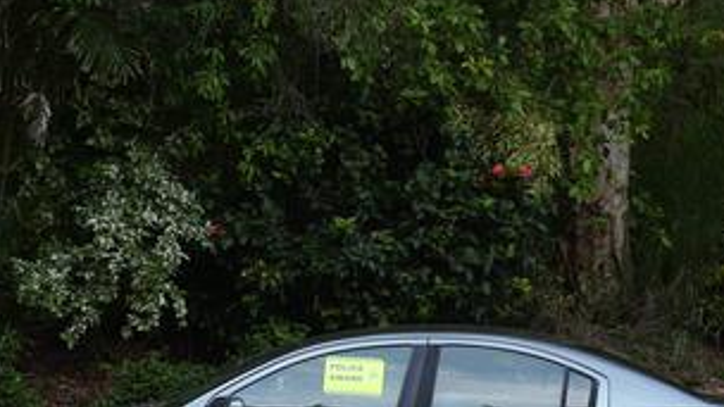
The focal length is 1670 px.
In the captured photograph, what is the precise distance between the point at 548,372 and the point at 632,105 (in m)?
4.99

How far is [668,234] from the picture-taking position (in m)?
15.2

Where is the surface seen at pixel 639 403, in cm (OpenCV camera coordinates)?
(130, 94, 780)

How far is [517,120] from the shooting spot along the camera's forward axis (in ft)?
39.9

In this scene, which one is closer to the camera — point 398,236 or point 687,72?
point 398,236

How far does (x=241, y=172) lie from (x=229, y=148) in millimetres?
513

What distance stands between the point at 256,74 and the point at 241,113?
0.84 m

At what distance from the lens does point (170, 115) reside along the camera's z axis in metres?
13.4

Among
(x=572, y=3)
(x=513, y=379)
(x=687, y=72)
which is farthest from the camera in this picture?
(x=687, y=72)

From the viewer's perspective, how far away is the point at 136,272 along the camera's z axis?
12.8m

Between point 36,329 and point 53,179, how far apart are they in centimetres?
137

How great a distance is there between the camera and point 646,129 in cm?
1263

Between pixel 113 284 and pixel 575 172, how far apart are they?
12.0 feet

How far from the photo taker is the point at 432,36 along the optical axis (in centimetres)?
1152

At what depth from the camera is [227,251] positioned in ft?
43.7

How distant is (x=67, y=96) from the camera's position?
525 inches

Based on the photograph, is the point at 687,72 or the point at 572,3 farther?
the point at 687,72

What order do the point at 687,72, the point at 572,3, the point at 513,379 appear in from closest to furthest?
the point at 513,379 < the point at 572,3 < the point at 687,72

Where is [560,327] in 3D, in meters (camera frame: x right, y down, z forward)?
(1.65, 1.03, 13.84)

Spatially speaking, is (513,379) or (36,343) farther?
(36,343)

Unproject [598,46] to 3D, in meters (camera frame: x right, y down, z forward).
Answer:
(1.75, -1.16, 12.25)

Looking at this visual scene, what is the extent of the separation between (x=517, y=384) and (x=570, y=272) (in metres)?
6.92

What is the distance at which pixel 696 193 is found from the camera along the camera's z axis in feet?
52.1
